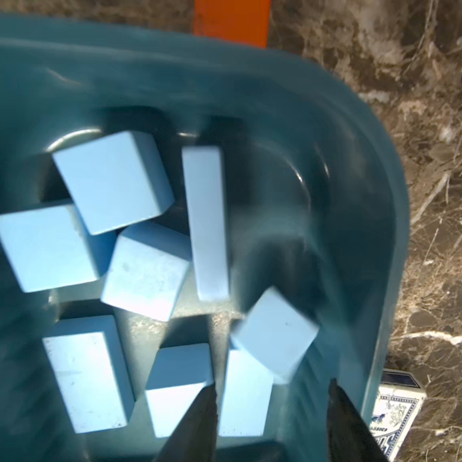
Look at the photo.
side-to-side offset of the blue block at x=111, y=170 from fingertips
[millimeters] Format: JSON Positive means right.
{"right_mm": -60}
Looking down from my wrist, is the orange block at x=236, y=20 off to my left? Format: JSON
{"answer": true}
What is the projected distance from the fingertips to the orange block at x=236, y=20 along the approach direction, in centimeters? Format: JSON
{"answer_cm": 7.0}
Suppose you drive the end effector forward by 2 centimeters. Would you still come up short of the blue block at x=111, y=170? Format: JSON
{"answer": true}
